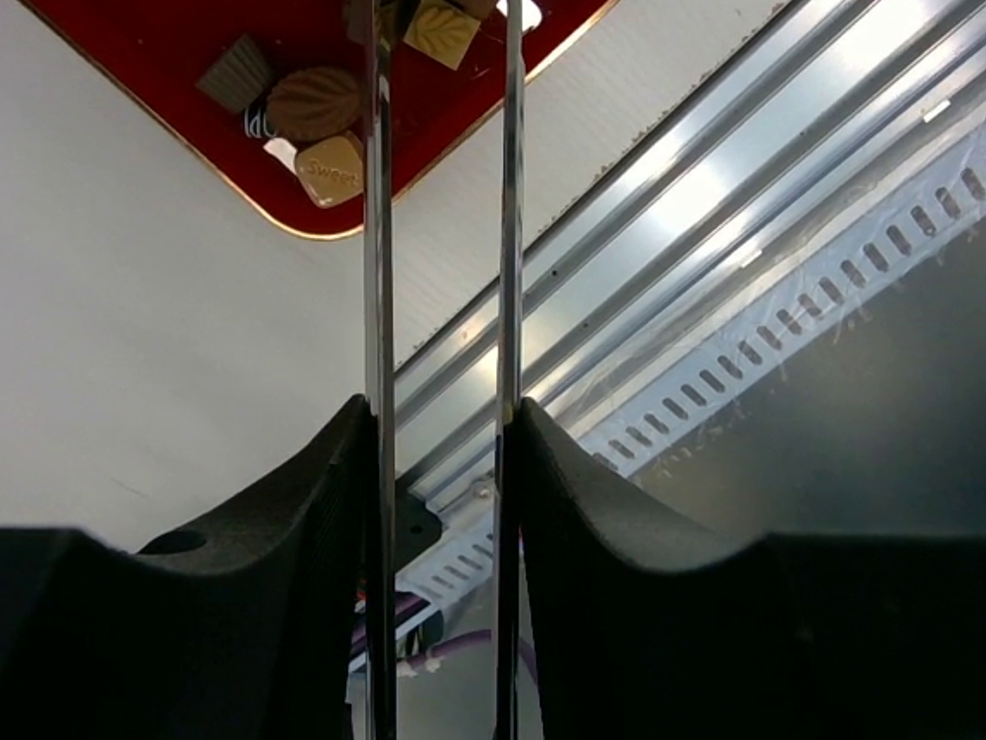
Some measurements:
> Do you know how wide the chocolate at pixel (314, 102) is in centimeters? Answer in a sentence.
The true width of the chocolate at pixel (314, 102) is 3.2 cm.
> Please work out how wide the tan square at pixel (442, 31) is. Use centimeters. Answer in a sentence.
A gripper closing on the tan square at pixel (442, 31) needs an opening of about 2.0 cm.
> camera to the tan square at pixel (442, 31) distance pls
Use centimeters. Answer in a sentence.
From the lens, the tan square at pixel (442, 31) is about 22.0 cm away.
